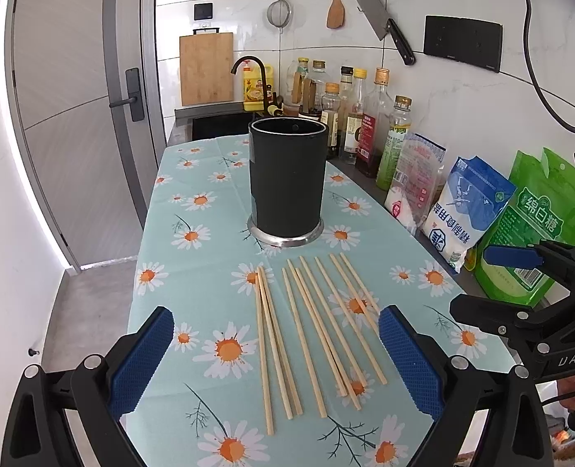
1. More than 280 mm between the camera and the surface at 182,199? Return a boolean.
true
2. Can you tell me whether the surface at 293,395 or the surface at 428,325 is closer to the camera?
the surface at 293,395
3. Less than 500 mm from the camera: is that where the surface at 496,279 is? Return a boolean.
true
